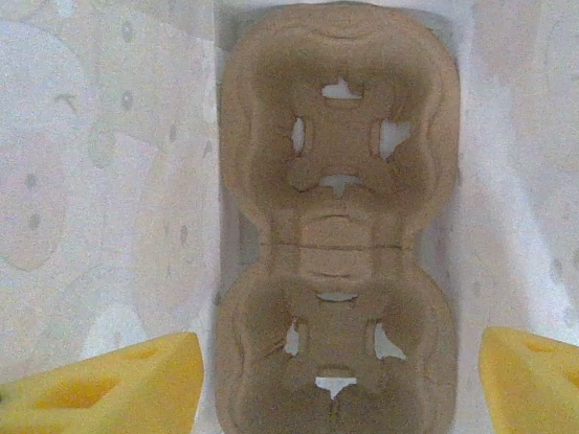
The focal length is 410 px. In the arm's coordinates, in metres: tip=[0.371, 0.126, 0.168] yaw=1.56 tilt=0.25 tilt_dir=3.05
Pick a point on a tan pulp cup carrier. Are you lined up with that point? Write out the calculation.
Tan pulp cup carrier: pixel (327, 242)
Where the gripper would land: (334, 236)
Offset right in the image ≈ -0.004 m
Offset up in the image ≈ -0.003 m
Image right, in the arm's axes = (cos(yaw), sin(yaw)) = (cos(1.56), sin(1.56)) = (0.011, 1.000)
Image up, in the arm's axes = (-sin(yaw), cos(yaw)) = (-1.000, 0.011)
Move = offset right × image right + offset up × image up = -0.004 × (0.011, 1.000) + (-0.003) × (-1.000, 0.011) = (0.003, -0.004) m
Goal = tip + move = (0.371, 0.126) + (0.003, -0.004) = (0.374, 0.122) m
Length of the move = √(0.003² + (-0.004)²) = 0.005 m
Lined up (within 0.02 m)? 0.005 < 0.02, so yes
